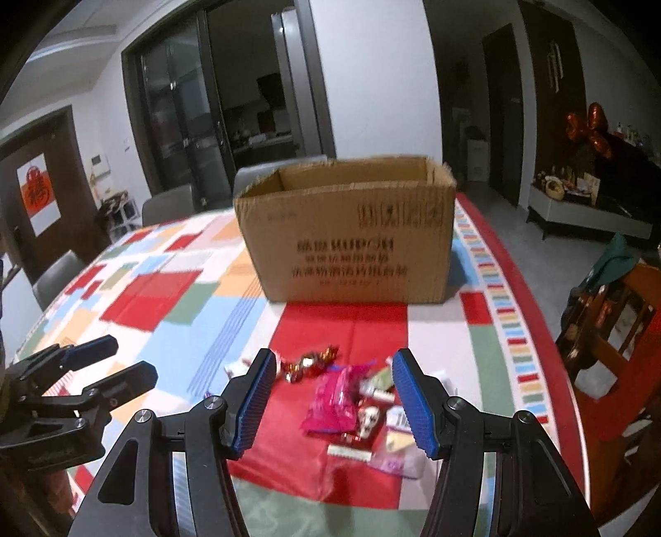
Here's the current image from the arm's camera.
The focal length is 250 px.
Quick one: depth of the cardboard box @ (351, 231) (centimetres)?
Around 25.1 centimetres.
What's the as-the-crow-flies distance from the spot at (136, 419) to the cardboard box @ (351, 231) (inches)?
9.2 inches or so.
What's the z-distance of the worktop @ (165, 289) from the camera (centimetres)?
About 42.7 centimetres.
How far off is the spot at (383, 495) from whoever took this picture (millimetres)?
About 142 millimetres from the camera.
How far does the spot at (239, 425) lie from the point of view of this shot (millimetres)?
Estimated at 69 millimetres.
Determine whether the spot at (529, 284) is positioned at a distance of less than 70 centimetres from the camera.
no
